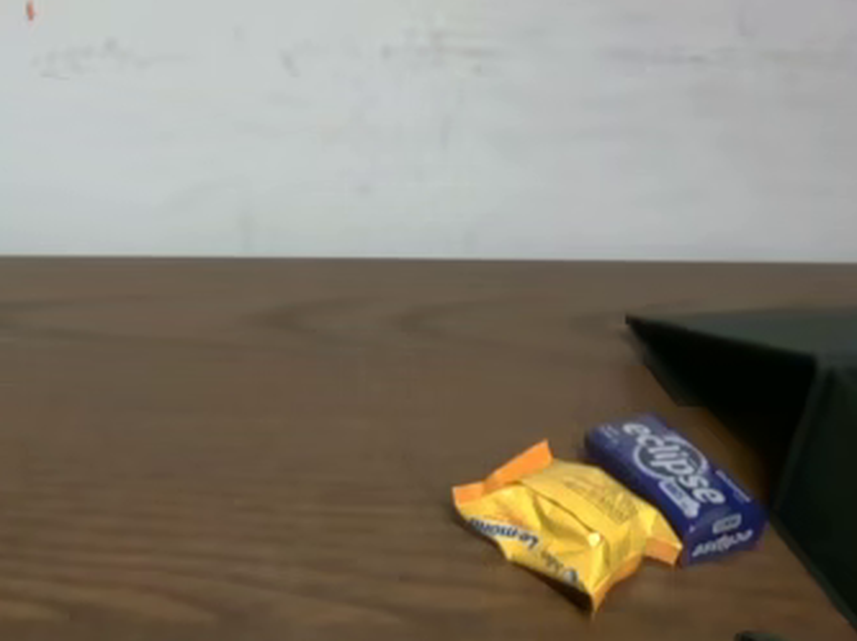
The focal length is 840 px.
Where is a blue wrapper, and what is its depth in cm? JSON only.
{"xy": [644, 454], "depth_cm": 36.8}
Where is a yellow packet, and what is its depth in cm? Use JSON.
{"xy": [564, 521], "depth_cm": 32.9}
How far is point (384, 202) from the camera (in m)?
0.597
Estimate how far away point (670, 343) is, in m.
0.483
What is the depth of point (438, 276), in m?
0.585
